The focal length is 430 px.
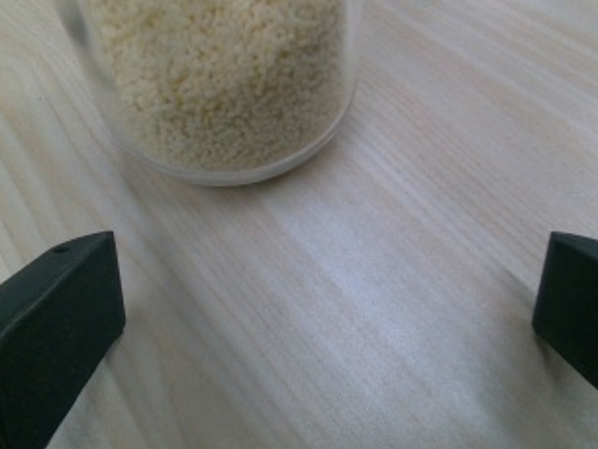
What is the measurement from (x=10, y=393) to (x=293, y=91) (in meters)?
0.097

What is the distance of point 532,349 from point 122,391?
0.390ft

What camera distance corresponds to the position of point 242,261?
140 mm

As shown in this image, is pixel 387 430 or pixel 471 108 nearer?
pixel 387 430

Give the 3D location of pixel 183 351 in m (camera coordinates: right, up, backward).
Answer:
(-0.034, -0.038, -0.126)

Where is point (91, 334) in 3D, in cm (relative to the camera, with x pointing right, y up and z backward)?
(-4.1, -2.2, -8.3)

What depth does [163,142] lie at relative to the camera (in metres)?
0.131

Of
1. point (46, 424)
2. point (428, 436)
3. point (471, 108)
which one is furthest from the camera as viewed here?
point (471, 108)

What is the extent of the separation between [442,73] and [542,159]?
5.3 cm

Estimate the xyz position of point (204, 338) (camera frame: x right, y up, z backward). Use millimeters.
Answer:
(-28, -34, -128)

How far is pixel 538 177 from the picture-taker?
0.153 metres

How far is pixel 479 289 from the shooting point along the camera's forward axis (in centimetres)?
13.4

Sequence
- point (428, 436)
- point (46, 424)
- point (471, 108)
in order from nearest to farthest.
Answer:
point (46, 424) → point (428, 436) → point (471, 108)

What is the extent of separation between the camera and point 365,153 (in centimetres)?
15.9

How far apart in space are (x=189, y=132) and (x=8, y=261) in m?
0.078

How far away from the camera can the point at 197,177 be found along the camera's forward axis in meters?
0.142

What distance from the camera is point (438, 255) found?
0.140 m

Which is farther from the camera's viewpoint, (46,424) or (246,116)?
(246,116)

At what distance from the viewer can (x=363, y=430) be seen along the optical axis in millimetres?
116

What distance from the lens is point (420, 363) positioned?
0.124 m

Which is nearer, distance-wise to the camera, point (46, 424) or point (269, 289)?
point (46, 424)

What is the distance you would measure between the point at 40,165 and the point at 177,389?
0.332ft

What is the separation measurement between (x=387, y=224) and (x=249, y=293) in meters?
0.051
